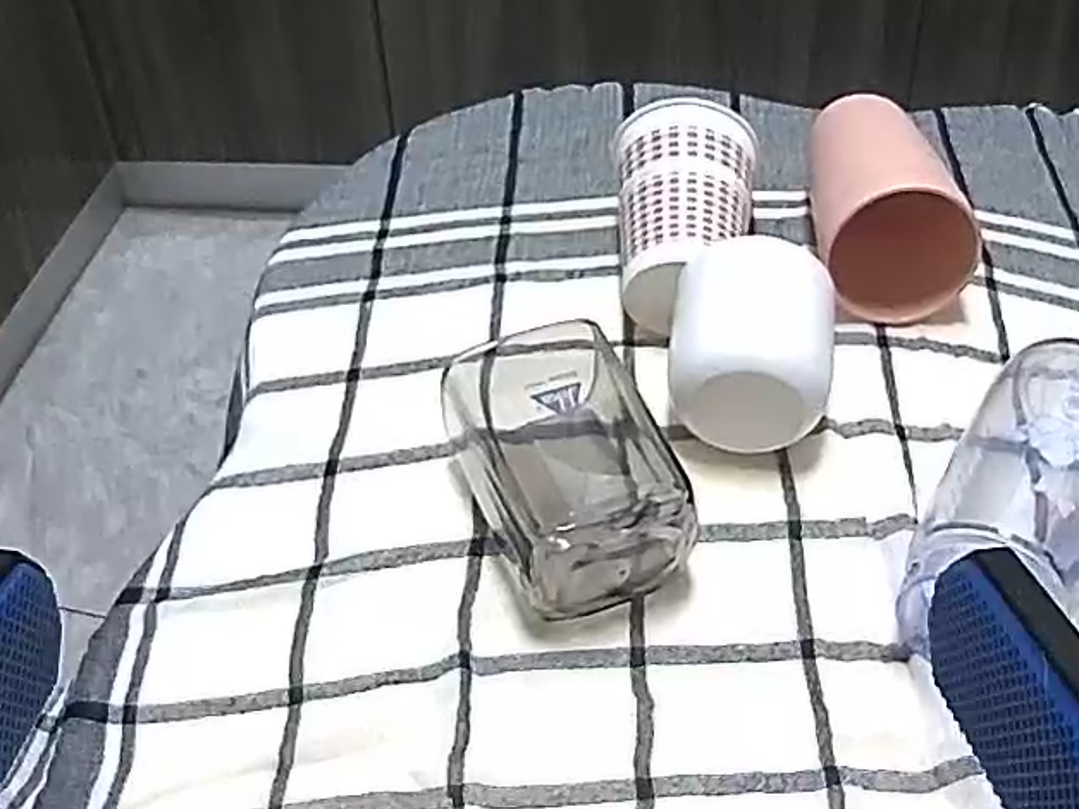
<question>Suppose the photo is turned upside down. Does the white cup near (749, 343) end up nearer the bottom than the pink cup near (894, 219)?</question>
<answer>no</answer>
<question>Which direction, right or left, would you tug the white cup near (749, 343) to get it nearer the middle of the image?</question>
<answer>left</answer>
